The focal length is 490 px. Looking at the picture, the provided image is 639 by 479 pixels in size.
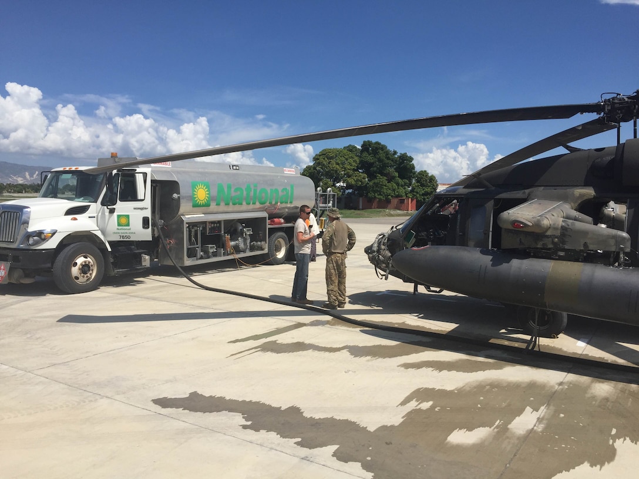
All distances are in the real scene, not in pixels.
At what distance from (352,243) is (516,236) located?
10.9 feet

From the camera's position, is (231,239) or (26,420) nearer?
(26,420)

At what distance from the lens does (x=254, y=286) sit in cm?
1066

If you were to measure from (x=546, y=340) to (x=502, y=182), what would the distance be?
7.67 feet

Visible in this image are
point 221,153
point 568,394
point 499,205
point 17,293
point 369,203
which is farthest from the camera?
point 369,203

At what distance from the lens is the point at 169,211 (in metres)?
11.2

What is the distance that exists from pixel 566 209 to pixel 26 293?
31.0 feet

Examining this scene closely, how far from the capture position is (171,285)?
10.6 m

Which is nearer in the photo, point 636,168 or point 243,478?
point 243,478

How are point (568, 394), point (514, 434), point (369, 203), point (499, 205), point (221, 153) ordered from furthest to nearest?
point (369, 203)
point (499, 205)
point (221, 153)
point (568, 394)
point (514, 434)

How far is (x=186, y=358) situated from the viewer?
5812mm

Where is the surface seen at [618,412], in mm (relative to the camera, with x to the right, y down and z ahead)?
(2680, 1557, 4398)

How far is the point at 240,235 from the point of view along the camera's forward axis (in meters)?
13.1

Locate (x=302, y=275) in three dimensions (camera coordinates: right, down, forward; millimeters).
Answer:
(-295, 637, 8641)

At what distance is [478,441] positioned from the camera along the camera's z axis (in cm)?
383

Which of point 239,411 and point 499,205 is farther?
point 499,205

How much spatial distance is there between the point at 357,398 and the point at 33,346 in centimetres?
428

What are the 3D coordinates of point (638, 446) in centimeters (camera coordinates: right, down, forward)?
(247, 160, 379)

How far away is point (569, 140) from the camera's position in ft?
21.1

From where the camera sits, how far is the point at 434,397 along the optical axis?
4684 millimetres

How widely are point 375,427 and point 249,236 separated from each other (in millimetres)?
9919

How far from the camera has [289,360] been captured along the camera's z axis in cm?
575

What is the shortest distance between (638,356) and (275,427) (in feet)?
15.7
